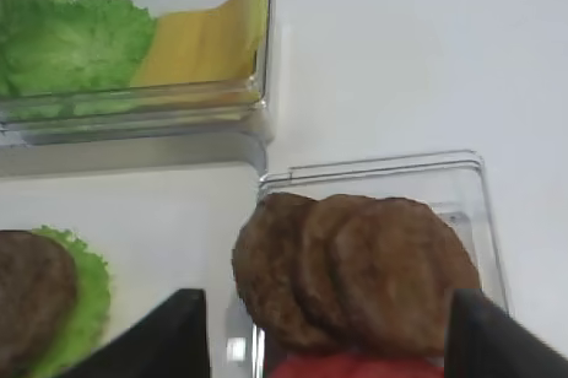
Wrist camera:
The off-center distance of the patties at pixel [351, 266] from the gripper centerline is 1.3 cm right.
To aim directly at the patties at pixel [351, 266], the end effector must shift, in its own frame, down.
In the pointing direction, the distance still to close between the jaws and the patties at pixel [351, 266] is 17.3 cm.
